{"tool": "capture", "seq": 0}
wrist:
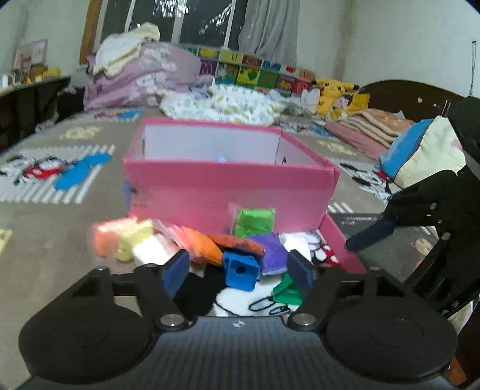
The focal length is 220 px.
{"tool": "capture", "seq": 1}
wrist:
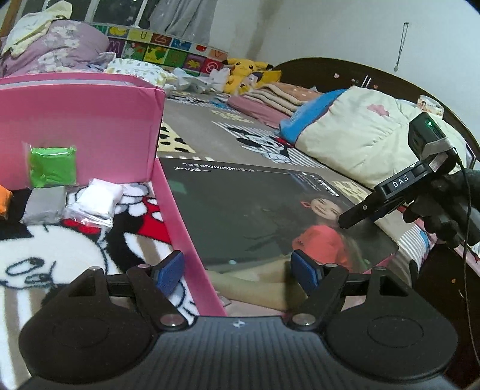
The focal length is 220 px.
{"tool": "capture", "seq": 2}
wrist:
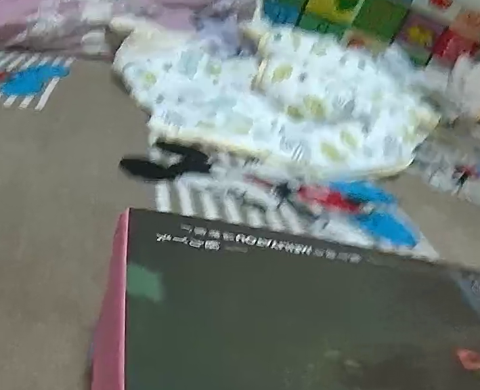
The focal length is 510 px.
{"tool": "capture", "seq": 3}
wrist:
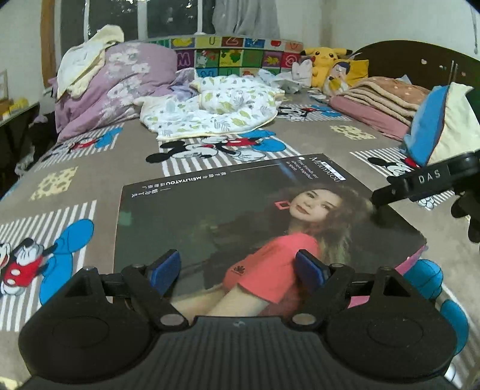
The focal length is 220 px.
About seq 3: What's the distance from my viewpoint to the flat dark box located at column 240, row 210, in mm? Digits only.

208

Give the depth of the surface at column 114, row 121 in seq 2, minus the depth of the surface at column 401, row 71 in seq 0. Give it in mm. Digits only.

-433

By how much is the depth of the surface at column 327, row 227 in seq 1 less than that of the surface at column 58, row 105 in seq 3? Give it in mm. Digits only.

551

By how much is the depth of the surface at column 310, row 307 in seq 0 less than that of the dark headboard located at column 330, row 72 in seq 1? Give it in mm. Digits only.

1127

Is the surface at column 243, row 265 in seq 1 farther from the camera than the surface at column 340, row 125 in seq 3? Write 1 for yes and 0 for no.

0

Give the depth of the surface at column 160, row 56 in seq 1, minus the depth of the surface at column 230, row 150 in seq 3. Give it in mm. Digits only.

828

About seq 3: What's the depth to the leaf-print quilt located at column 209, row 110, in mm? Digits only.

787

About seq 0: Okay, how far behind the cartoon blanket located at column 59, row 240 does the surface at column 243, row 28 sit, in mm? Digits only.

1150

